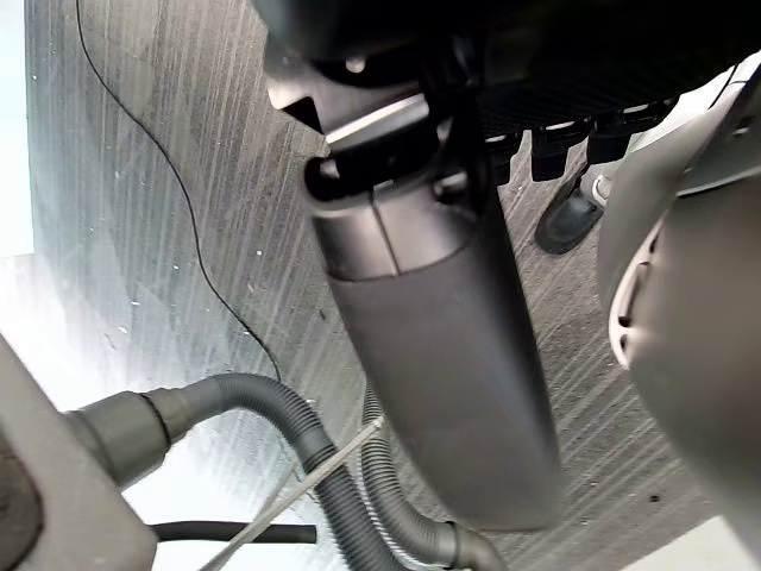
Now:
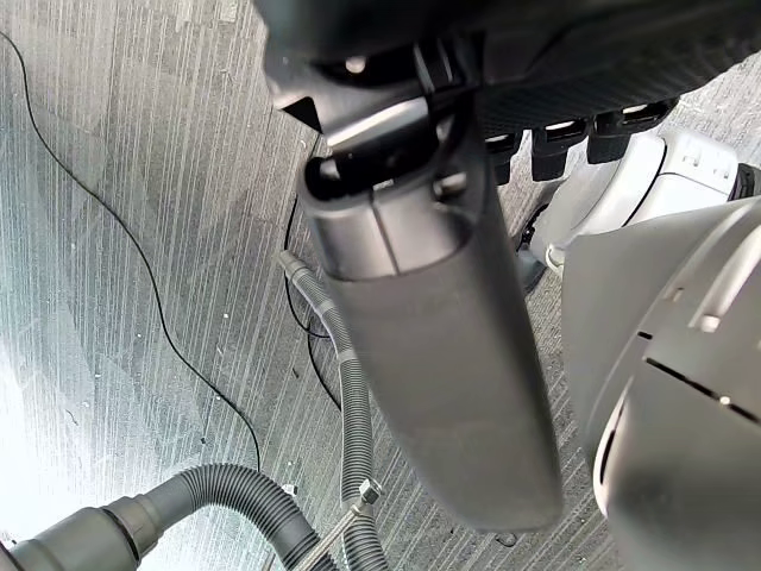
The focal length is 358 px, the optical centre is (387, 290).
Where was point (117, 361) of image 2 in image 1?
[154, 290]
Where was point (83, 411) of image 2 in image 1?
[121, 336]
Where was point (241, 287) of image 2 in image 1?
[276, 225]
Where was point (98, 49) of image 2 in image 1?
out of view
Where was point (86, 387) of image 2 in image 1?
[124, 313]
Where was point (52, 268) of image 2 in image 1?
[97, 195]
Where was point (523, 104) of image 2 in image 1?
on the gripper
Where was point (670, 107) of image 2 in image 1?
on the gripper
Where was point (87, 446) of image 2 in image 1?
[123, 370]
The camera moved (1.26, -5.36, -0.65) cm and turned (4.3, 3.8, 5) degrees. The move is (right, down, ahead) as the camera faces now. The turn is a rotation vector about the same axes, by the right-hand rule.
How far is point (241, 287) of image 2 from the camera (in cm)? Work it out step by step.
Match in image 1: (276, 225)
Lens distortion: small
Corrected for the turn = (276, 225) rotated by (-4.3, -3.8, -5) degrees = (246, 262)
Parallax in y = 262 - 287 = -25 px
Pixels from centre = 262 - 290 = -28 px
Depth = (focal length * move down - pixels from centre * move ahead) / parallax = (358 * (-5.36) - (-28) * (-0.65)) / (-25) = (-1918.88 - 18.2) / (-25) = -1937.08 / (-25) = 77.5 cm
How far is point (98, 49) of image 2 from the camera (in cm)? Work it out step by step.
Match in image 1: out of view, so can't triangulate
Depth ≈ 72.9 cm
